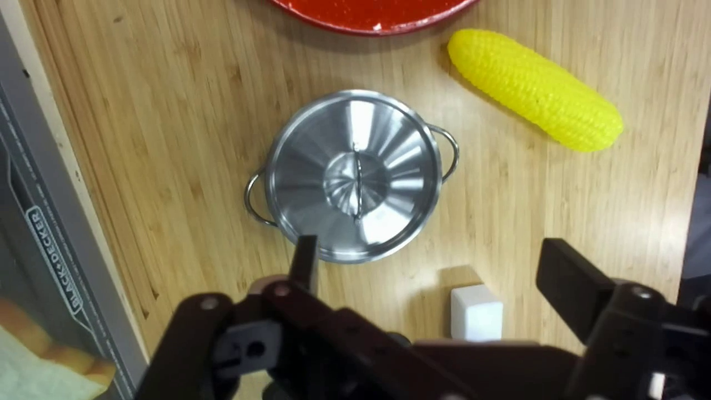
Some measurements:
**Question:** What's the 3D distance the point at [214, 342] to the point at [165, 35]?
**Answer:** ~0.258 m

**Question:** At what distance from the camera does the point at [165, 35] appear?
**Answer:** ~0.281 m

**Question:** Between the point at [379, 380] and the point at [244, 339], which is at greater depth?
**Answer:** the point at [244, 339]

**Question:** The point at [214, 342] — depth?
**Answer:** ~0.094 m

**Question:** What's the range from the camera to the point at [236, 163]?
**Answer:** ~0.316 m

**Question:** What's the distance to the point at [655, 323] from the camera position?
**Answer:** ~0.096 m

